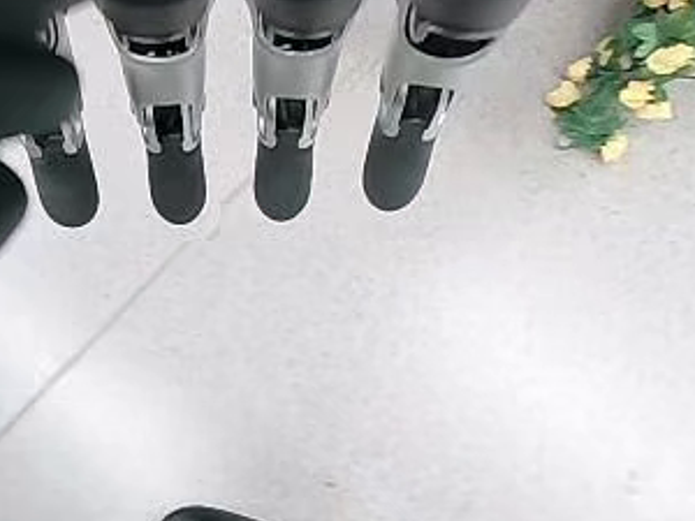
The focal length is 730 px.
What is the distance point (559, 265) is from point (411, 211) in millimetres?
124

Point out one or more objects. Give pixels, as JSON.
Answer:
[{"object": "pale floor", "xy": [591, 399]}]

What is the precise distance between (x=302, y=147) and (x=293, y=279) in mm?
439

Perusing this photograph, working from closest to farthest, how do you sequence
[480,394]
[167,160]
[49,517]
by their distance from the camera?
[167,160] → [49,517] → [480,394]

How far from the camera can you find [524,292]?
639mm

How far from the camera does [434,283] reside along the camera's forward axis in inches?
24.92

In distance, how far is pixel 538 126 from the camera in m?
0.683

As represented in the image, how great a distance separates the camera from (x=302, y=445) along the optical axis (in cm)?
57.8

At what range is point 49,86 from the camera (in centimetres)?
6.1

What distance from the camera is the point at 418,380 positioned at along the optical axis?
1.990 feet

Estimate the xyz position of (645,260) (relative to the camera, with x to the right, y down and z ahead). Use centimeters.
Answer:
(23.0, 0.6, 65.9)

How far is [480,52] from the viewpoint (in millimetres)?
141

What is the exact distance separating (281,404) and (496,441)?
6.68 inches

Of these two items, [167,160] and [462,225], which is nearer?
[167,160]

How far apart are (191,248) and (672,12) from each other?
1.254 ft

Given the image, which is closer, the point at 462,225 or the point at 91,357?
the point at 91,357

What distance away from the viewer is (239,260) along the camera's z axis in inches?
24.40

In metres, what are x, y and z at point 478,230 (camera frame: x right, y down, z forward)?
(0.103, -0.021, 0.650)
